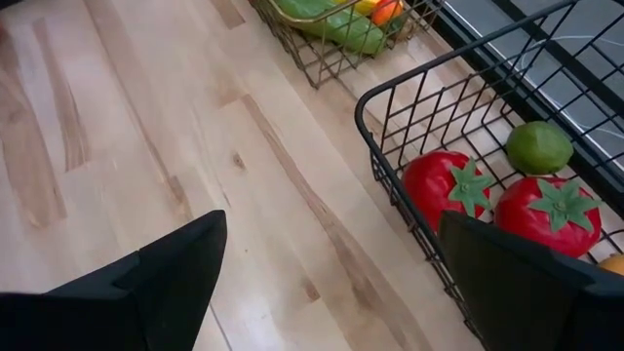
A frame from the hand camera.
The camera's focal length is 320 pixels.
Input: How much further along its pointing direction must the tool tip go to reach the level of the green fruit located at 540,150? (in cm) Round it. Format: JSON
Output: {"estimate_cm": 17}
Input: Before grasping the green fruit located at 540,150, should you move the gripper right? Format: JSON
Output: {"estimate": true}
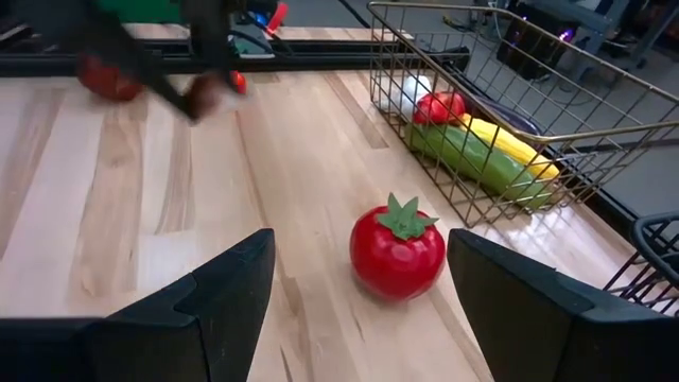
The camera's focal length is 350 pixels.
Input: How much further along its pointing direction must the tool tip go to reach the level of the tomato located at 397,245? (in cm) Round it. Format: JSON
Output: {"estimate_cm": 10}
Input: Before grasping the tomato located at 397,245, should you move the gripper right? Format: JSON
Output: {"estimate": true}
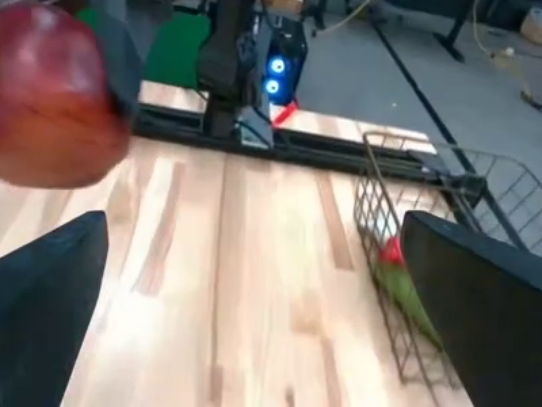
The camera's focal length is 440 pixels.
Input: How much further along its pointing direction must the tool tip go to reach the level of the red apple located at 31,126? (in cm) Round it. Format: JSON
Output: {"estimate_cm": 4}
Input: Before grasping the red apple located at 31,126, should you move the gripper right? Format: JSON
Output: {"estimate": false}
